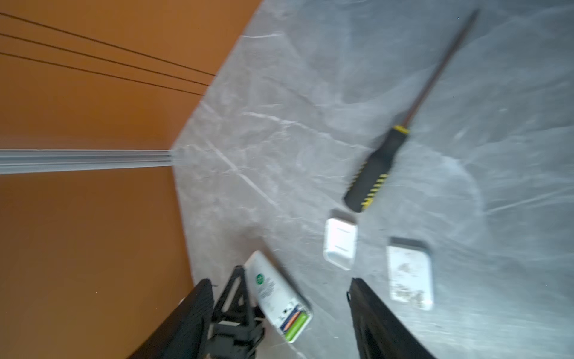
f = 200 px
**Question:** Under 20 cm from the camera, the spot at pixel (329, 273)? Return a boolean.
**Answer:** false

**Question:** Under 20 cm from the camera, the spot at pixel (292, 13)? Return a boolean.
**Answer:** false

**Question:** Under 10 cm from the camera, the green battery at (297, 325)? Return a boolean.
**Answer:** false

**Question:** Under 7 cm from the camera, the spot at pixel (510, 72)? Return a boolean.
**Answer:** false

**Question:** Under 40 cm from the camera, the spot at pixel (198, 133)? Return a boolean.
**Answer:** false

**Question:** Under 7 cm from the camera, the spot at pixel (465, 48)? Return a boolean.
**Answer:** false

